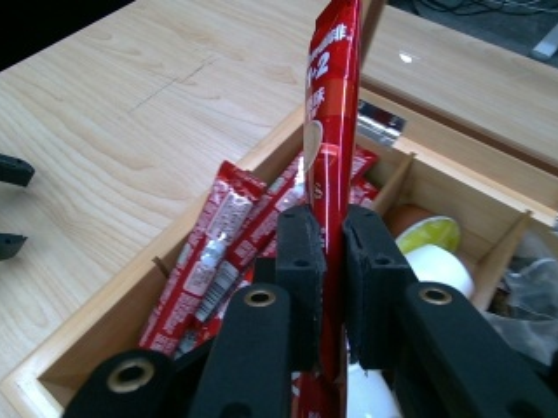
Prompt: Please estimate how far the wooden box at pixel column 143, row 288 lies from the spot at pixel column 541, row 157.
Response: 0.219 m

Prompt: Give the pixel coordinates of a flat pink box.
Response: not visible

